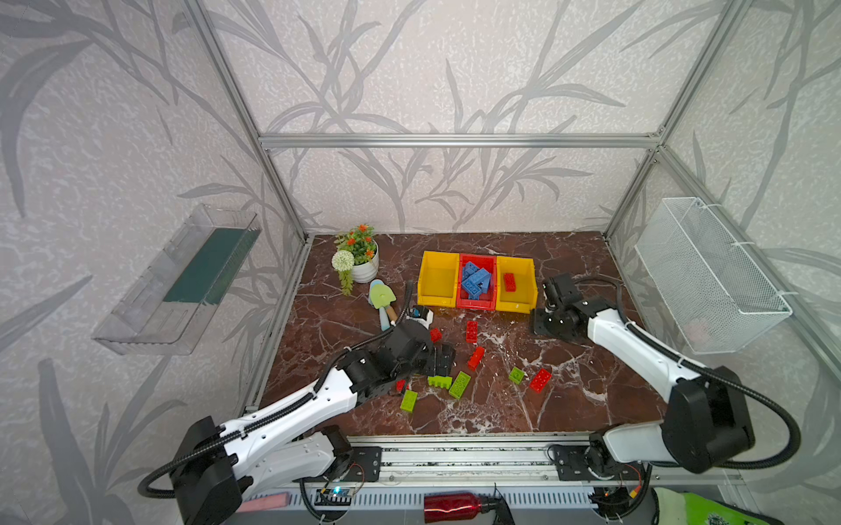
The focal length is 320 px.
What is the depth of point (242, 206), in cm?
92.2
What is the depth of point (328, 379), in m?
0.52
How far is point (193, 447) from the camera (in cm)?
40.9
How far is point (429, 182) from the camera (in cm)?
109.7
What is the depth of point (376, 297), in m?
1.04
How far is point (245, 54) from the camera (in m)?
0.80
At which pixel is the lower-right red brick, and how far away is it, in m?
(540, 380), 0.864 m
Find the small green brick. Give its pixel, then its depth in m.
(517, 375), 0.874 m
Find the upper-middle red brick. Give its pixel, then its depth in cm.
(471, 327), 96.4 cm
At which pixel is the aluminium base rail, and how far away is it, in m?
(534, 456), 0.779 m
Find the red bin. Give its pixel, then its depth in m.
(487, 302), 0.997 m
